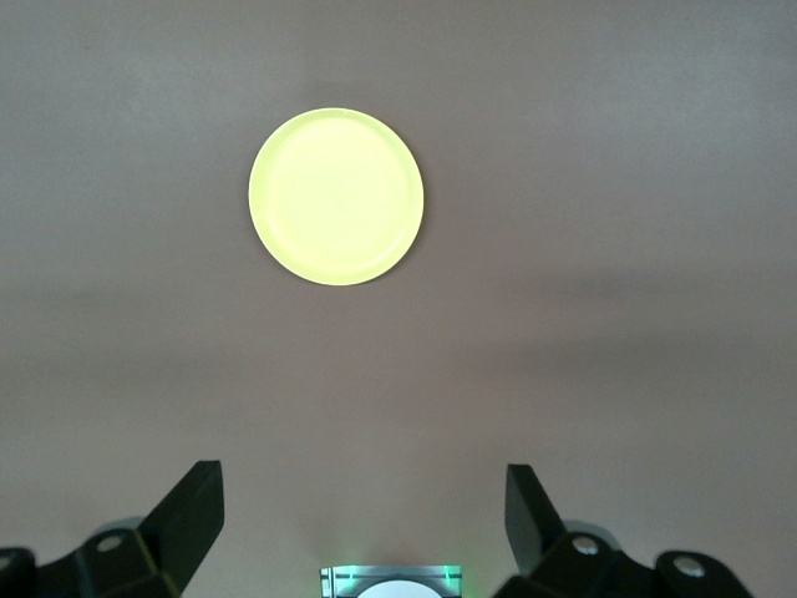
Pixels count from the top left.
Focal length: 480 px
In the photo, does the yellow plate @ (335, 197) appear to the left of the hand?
Yes.
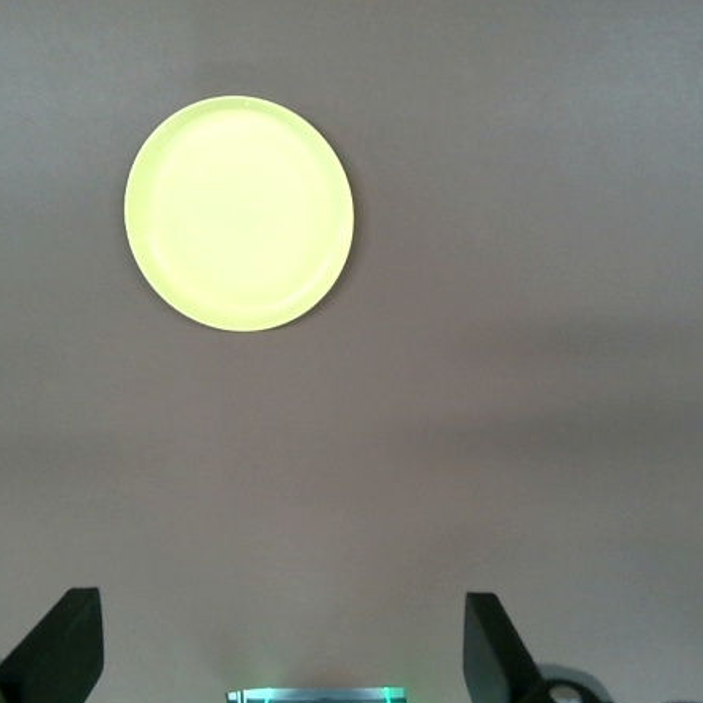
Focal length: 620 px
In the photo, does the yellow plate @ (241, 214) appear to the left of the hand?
Yes.
